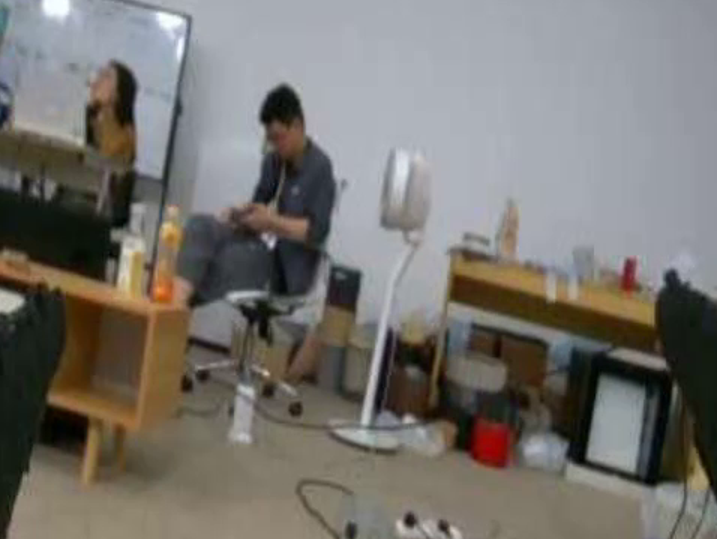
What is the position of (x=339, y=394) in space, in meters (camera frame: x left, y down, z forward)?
(0.100, 0.509, 3.996)

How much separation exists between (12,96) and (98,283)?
1.574 meters

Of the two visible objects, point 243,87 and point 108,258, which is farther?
point 243,87

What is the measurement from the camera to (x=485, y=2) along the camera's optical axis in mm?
4500

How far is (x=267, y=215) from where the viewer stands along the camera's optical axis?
314.0 cm

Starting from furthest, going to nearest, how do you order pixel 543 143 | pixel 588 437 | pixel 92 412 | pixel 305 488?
1. pixel 543 143
2. pixel 588 437
3. pixel 305 488
4. pixel 92 412

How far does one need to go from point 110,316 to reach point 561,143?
315.6 centimetres

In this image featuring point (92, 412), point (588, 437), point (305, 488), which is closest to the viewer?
point (92, 412)

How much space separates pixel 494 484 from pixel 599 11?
2504 mm

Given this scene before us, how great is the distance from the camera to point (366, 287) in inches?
175.58

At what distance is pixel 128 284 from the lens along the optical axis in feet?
6.463

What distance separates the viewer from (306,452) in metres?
2.728

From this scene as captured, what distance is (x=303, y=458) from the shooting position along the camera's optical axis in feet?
8.600

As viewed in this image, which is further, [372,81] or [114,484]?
[372,81]

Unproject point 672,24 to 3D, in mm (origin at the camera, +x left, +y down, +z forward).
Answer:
(-1850, -1083, 4438)

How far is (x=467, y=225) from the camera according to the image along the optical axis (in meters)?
4.449

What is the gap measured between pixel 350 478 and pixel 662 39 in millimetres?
3065

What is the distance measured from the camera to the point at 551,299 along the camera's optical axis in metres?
3.615

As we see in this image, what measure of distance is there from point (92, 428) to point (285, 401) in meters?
1.574

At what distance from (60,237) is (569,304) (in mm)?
2492

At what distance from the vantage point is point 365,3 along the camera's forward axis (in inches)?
178.61

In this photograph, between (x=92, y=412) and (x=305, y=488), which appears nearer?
(x=92, y=412)

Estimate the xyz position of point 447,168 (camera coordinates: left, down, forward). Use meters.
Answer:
(-0.543, -0.464, 4.469)
